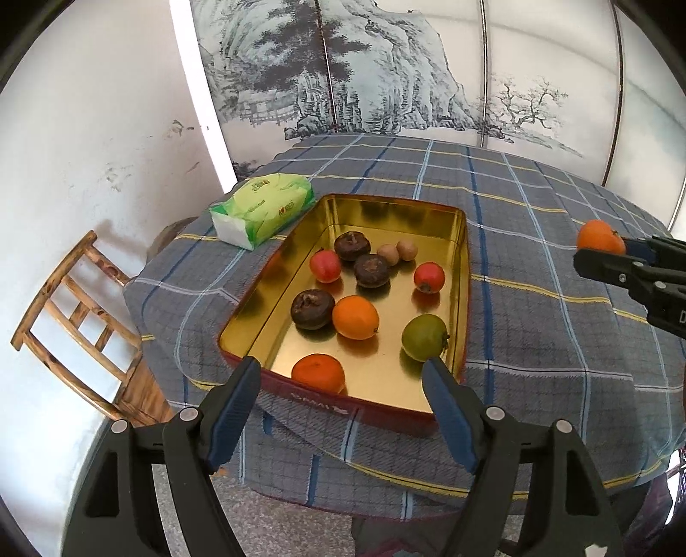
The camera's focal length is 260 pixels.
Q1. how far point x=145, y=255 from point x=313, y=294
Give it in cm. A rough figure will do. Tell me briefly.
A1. About 90 cm.

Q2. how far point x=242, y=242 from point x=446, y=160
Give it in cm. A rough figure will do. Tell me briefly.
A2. About 47 cm.

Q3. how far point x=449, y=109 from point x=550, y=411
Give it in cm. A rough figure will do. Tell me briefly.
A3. About 84 cm.

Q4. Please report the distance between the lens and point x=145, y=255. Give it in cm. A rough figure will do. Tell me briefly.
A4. Estimated at 78 cm.

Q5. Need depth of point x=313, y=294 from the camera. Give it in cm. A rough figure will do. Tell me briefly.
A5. 23 cm from the camera.

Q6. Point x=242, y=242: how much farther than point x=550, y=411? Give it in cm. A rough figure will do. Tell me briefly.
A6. 17 cm more distance.

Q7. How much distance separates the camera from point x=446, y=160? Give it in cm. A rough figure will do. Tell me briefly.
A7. Around 51 cm.

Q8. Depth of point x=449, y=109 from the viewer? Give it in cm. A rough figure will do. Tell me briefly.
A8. Roughly 63 cm.

